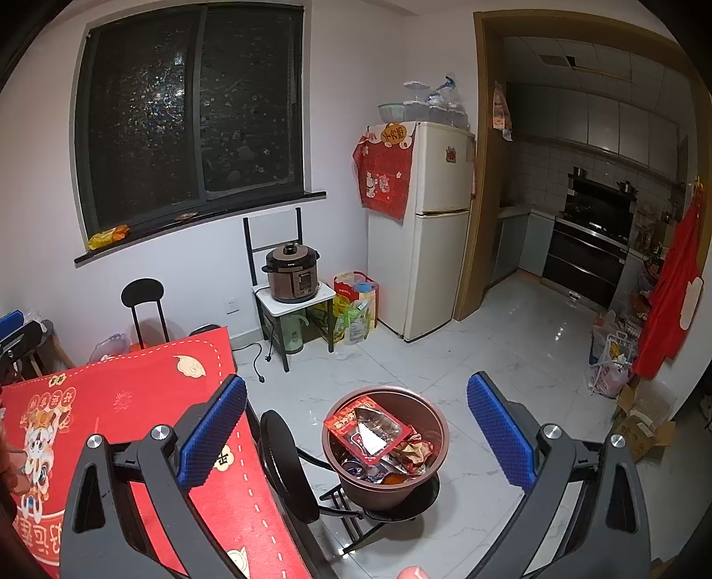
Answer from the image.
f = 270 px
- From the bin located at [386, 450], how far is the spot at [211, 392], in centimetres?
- 40.0 cm.
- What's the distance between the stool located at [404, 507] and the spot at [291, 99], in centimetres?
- 204.3 cm.
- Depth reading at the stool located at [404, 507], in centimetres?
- 55.7 cm.
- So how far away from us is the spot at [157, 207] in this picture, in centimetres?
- 117.9 cm.
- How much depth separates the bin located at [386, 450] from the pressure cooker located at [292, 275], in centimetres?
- 85.9 cm.
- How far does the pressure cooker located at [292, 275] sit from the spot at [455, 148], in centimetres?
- 111.8 cm.
